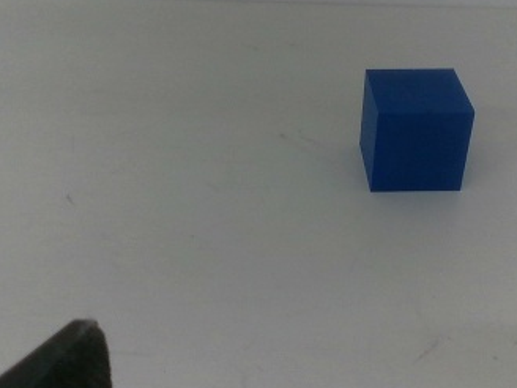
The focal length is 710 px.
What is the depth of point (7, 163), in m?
0.42
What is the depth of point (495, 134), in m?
0.45
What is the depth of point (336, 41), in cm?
56.2
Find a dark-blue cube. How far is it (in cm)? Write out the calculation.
Pixel: (416, 128)
Edges: (416, 70), (416, 190)
Size in pixels = 190 − 70 = 120 px
Actual size ≈ 6.8 cm
Depth = focal length × actual size / size in pixels = 710 × 6.8 / 120 = 40.2 cm
